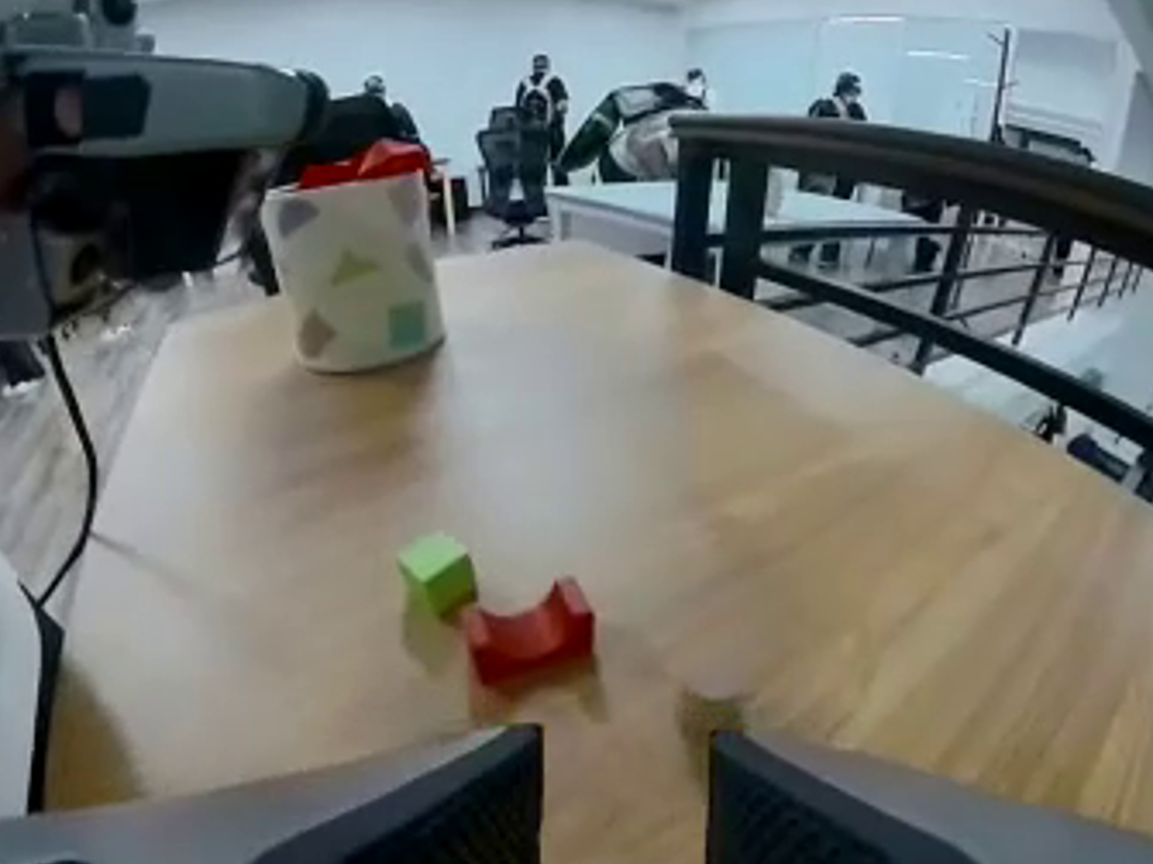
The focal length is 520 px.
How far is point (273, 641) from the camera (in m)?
0.25
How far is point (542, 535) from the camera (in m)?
0.33
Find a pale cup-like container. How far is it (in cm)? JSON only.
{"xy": [359, 273], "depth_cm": 46.8}
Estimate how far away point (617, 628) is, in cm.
27.4
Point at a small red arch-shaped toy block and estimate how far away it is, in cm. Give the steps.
Position in the image: (531, 631)
Endpoints: (468, 653), (594, 618)
Apparent size = √((594 - 468)² + (653 - 618)²) = 131 px
Real size ≈ 6.2 cm
Depth = focal length · real size / apparent size = 520 · 6.2 / 131 = 24.6 cm
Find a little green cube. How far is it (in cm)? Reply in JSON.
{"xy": [438, 576], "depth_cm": 26.3}
